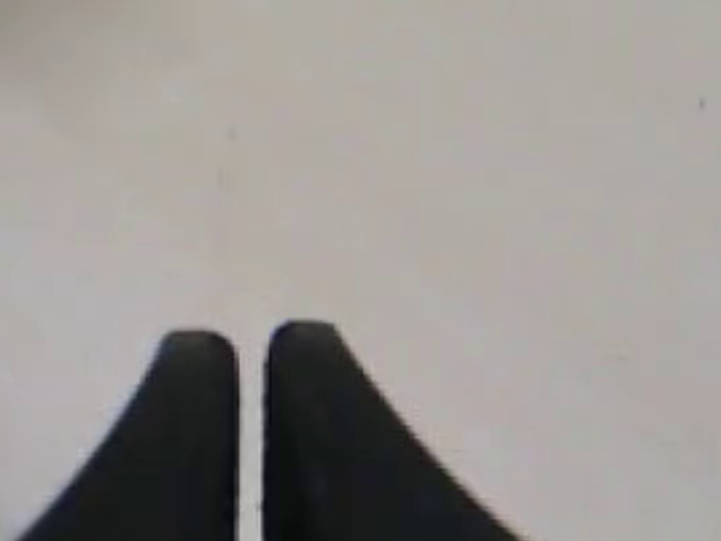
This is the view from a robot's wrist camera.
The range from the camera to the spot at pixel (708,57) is 40.0 centimeters.
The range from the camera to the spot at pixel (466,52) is 40.3 centimeters.
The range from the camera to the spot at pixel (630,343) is 36.8 centimeters.
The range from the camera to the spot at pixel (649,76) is 39.8 centimeters.
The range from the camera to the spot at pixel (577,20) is 40.6 centimeters.
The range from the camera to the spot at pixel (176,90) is 40.0 centimeters.
